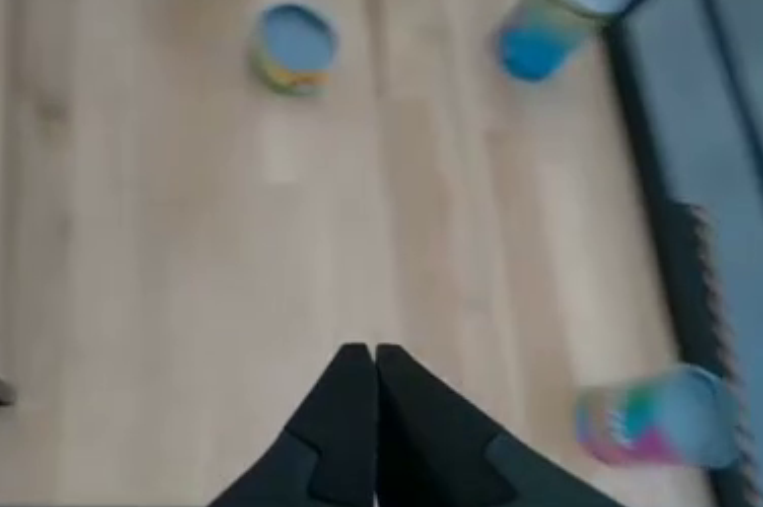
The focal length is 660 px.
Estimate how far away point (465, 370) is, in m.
0.489
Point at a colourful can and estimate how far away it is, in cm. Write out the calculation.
Location: (658, 420)
Opposite edges: (656, 378), (656, 463)
Size in pixels = 463 - 378 = 85 px
Real size ≈ 5.8 cm
Depth = focal length · real size / size in pixels = 660 · 5.8 / 85 = 45.0 cm
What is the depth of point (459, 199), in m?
0.534
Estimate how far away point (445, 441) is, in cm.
7.1
